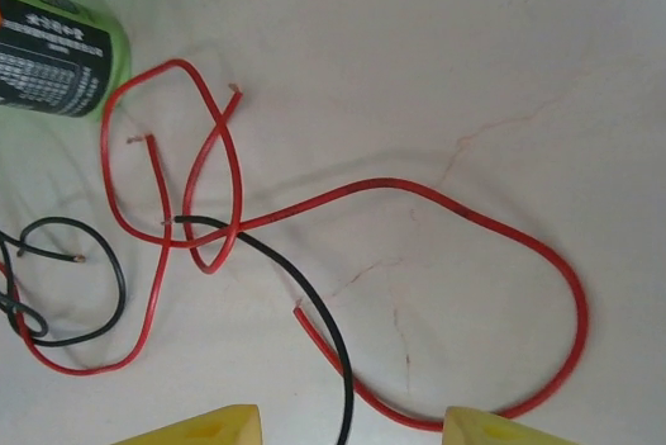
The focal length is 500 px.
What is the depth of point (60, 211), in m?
0.260
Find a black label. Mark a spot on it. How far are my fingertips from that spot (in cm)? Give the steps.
Where the fingertips would meet: at (352, 430), depth ≈ 9.4 cm
Black label: at (17, 55), depth ≈ 18.4 cm
Forward = object depth - fingertip depth = 18.4 - 9.4 = 9.0 cm
Right of the fingertips ≈ -12.4 cm
Down from the fingertips ≈ -10.7 cm
Total distance = √(forward² + right² + down²) = √(9.0² + (-12.4)² + (-10.7)²) = 18.7 cm
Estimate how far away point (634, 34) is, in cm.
13.6
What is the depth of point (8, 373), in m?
0.295
